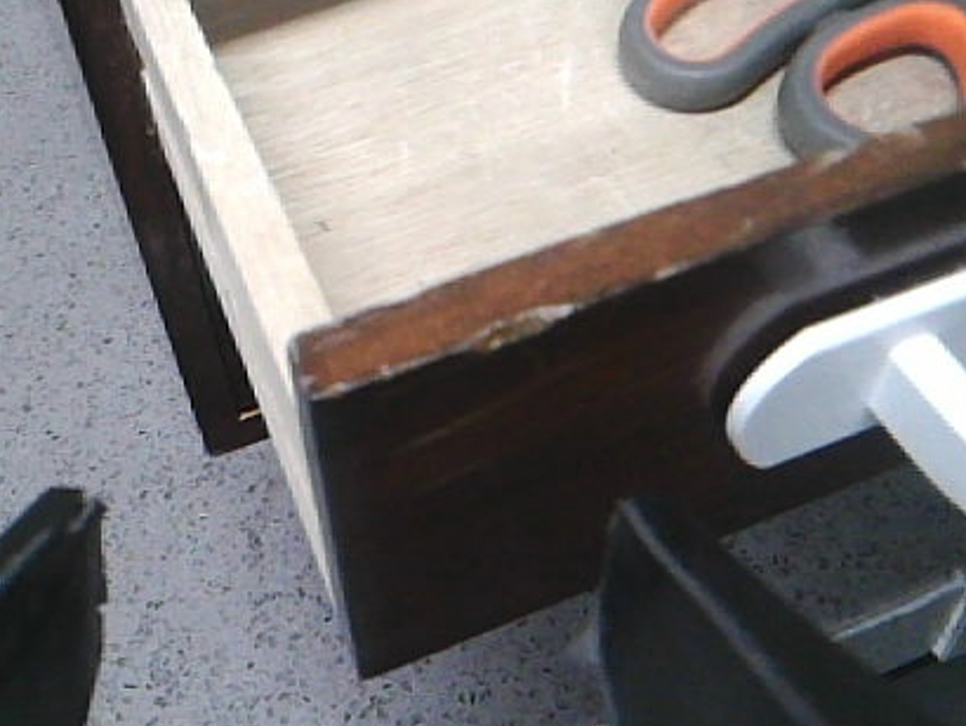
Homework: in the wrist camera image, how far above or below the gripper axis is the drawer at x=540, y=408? Just 5 mm up.
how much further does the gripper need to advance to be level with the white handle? The white handle: 32 mm.
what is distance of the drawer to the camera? Roughly 138 mm from the viewpoint.
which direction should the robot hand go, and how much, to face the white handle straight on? The offset is 74 mm right and 4 mm up.
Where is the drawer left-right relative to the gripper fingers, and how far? Best guess: 23 mm right.
